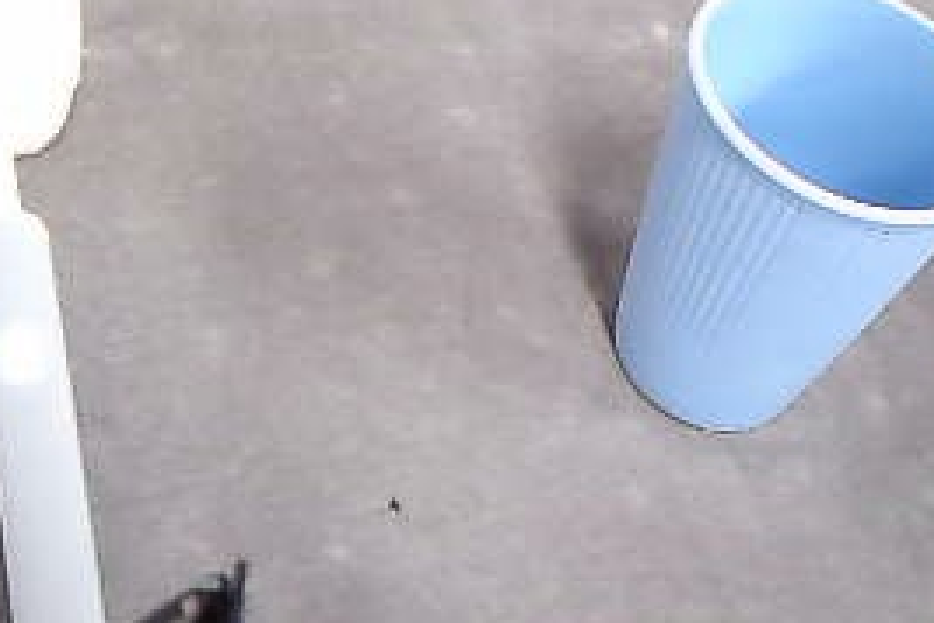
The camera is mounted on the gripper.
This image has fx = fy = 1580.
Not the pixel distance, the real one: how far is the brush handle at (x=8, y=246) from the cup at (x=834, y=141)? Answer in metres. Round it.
about 0.21 m
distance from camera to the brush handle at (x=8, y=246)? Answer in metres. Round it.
about 0.38 m
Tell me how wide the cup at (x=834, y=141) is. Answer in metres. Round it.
about 0.07 m
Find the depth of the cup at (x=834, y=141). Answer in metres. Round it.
about 0.43 m
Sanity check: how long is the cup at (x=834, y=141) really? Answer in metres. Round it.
about 0.12 m
